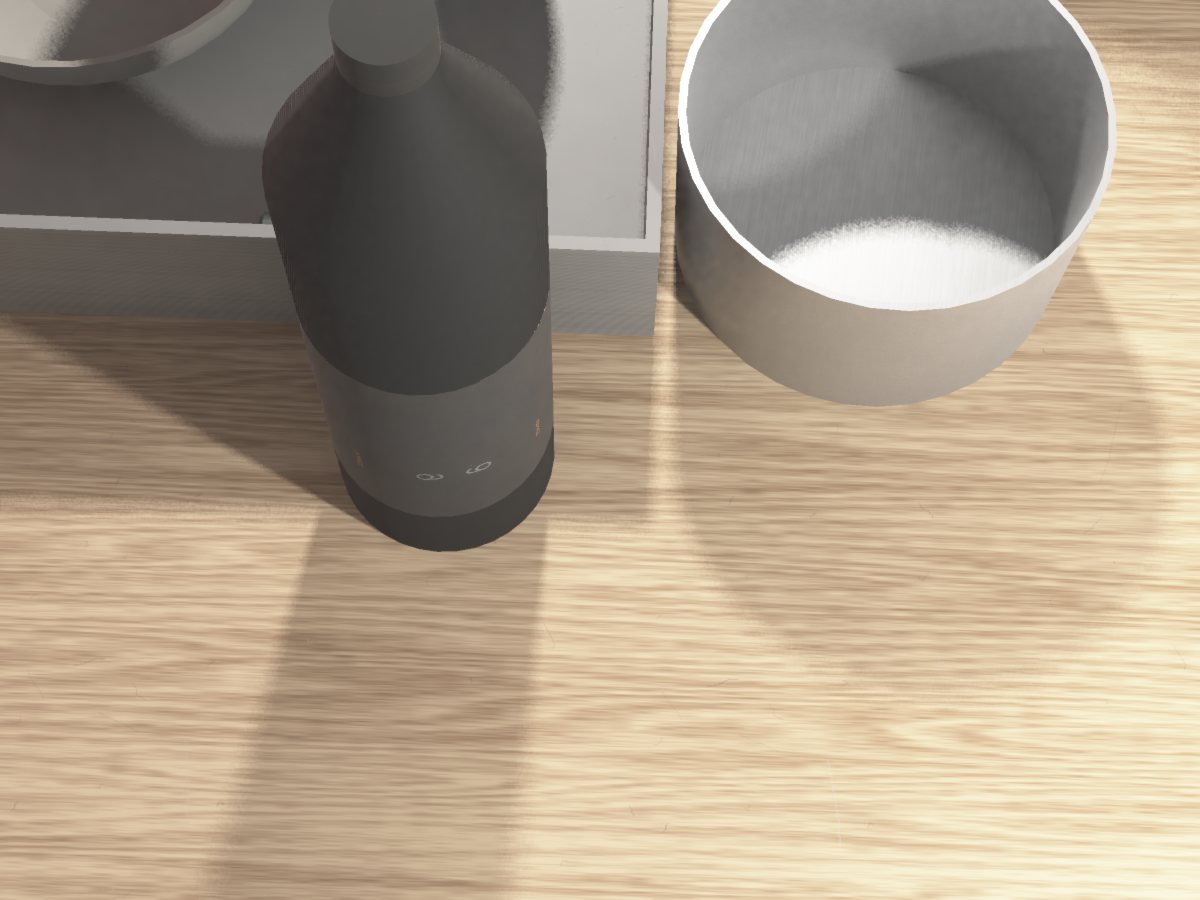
When the pot near (885,185) and the bottle near (420,274) are compared by camera distance, the farther is the pot.
From the viewpoint of this photo, point (819,245) is 90.7 cm away.
Checking point (367,120) against point (747,162), the farther from the camera turns out to be point (747,162).
The segment joining the bottle near (420,274) and the pot near (885,185) has a length of 33.6 cm.
The distance of point (434,43) from point (1005,628) is about 37.8 cm.
